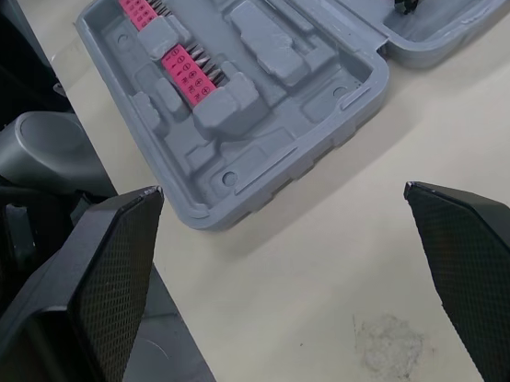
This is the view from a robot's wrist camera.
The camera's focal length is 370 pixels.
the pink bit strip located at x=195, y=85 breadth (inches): 0.6
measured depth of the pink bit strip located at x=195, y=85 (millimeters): 201
